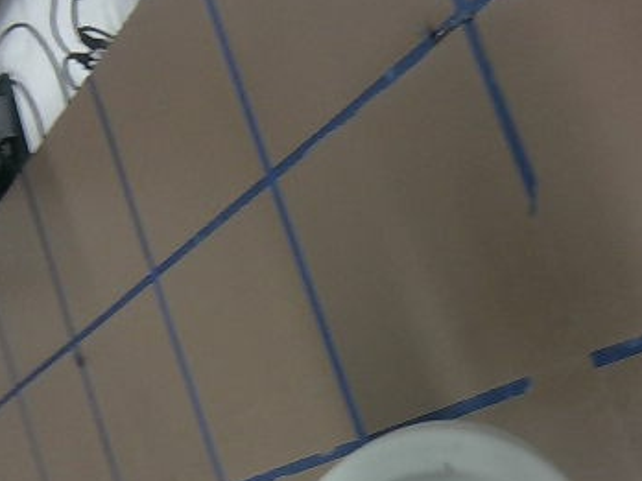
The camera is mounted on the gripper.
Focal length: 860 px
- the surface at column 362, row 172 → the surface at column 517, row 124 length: 14.9 centimetres
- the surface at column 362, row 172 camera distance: 65.5 centimetres
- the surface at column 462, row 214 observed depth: 58.4 centimetres
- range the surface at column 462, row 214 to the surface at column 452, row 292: 5.6 centimetres
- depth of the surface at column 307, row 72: 69.0 centimetres
